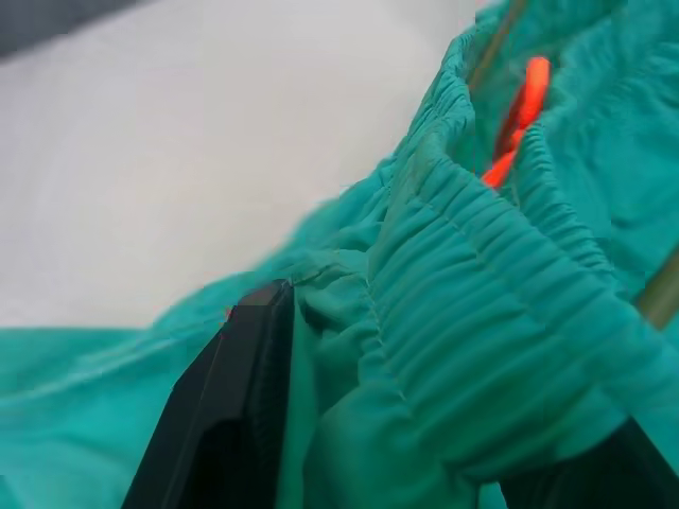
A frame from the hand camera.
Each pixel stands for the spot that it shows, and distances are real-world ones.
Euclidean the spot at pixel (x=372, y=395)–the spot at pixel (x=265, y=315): 0.023 metres
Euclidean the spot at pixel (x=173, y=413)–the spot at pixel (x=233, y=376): 0.010 metres
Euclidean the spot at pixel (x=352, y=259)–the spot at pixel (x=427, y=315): 0.039 metres
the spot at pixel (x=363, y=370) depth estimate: 0.072 metres
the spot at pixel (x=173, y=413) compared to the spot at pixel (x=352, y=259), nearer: the spot at pixel (x=173, y=413)
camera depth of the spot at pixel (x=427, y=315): 0.065 metres
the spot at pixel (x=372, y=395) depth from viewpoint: 0.068 metres
